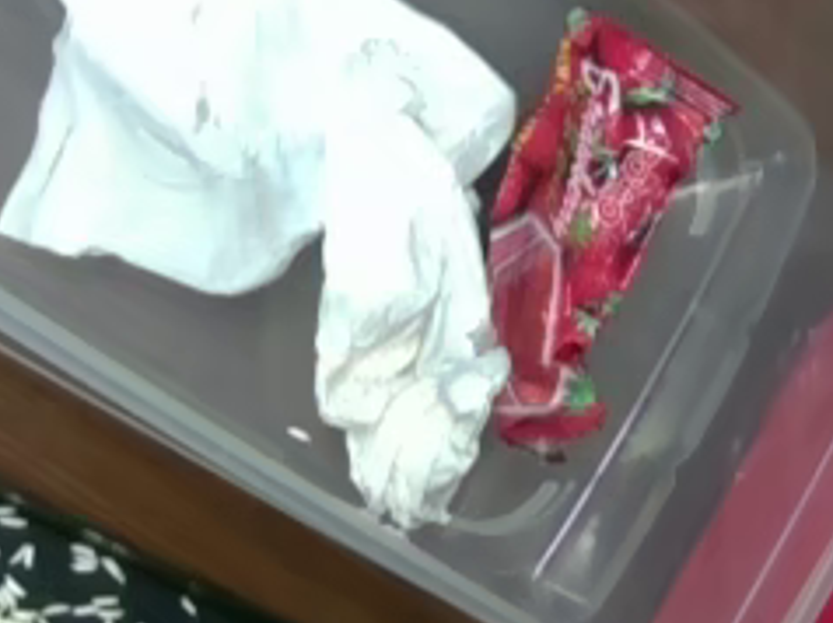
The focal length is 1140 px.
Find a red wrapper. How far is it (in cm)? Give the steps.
Location: (593, 222)
Endpoints: (494, 429), (656, 49)
Apparent size = √((656 − 494)² + (429 − 49)²) = 413 px
True size ≈ 11.9 cm
Distance = focal length × true size / apparent size = 1140 × 11.9 / 413 = 32.8 cm
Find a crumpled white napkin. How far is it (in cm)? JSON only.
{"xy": [232, 82], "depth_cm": 28.1}
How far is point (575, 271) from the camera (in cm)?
32.2
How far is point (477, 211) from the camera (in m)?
0.303
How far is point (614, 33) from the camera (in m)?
0.327
